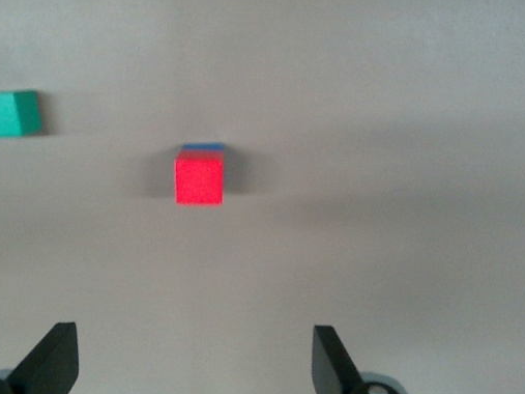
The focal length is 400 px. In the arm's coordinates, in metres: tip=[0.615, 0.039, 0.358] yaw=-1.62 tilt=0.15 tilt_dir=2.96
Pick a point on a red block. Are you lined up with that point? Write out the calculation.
Red block: at (199, 167)
Going straight down, the gripper lands at: (217, 181)
Gap right in the picture ≈ -0.019 m
Gap up in the picture ≈ 0.015 m
Picture right, in the arm's axes = (cos(yaw), sin(yaw)) = (cos(-1.62), sin(-1.62)) = (-0.049, -0.999)
Picture up, in the arm's axes = (-sin(yaw), cos(yaw)) = (0.999, -0.049)
Move = gap right × picture right + gap up × picture up = -0.019 × (-0.049, -0.999) + 0.015 × (0.999, -0.049) = (0.016, 0.018) m
Goal = tip + move = (0.615, 0.039) + (0.016, 0.018) = (0.631, 0.057) m
Length of the move = √(0.016² + 0.018²) = 0.024 m
Lined up (within 0.02 m)? 0.024 ≥ 0.02, so no
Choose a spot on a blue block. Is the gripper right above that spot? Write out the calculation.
Blue block: at (8, 114)
Going straight down, the gripper lands at: (217, 181)
Gap right in the picture ≈ -0.235 m
Gap up in the picture ≈ 0.068 m
Picture right, in the arm's axes = (cos(yaw), sin(yaw)) = (cos(-1.62), sin(-1.62)) = (-0.049, -0.999)
Picture up, in the arm's axes = (-sin(yaw), cos(yaw)) = (0.999, -0.049)
Move = gap right × picture right + gap up × picture up = -0.235 × (-0.049, -0.999) + 0.068 × (0.999, -0.049) = (0.079, 0.231) m
Goal = tip + move = (0.615, 0.039) + (0.079, 0.231) = (0.694, 0.270) m
Length of the move = √(0.079² + 0.231²) = 0.244 m
Lined up (within 0.02 m)? 0.244 ≥ 0.02, so no
